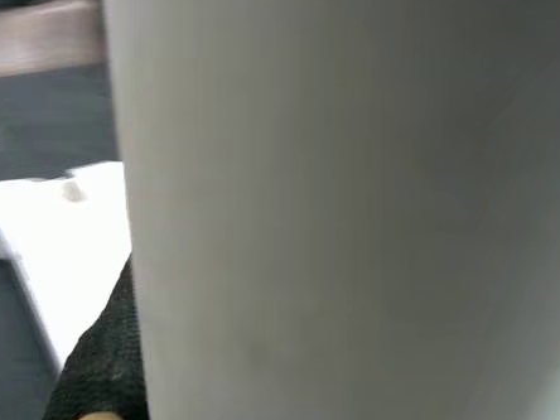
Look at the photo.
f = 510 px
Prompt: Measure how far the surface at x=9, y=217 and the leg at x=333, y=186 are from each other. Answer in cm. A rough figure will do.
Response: Straight line: 32 centimeters.

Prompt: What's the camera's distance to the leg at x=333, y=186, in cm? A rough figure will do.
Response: 5 centimeters from the camera.

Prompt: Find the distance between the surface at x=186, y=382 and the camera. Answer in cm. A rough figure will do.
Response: Depth: 6 centimeters.

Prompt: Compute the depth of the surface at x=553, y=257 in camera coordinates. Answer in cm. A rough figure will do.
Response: It's about 5 centimeters away.

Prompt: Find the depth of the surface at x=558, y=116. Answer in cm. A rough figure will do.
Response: 5 centimeters or so.

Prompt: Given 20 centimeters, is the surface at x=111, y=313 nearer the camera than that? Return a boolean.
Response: True

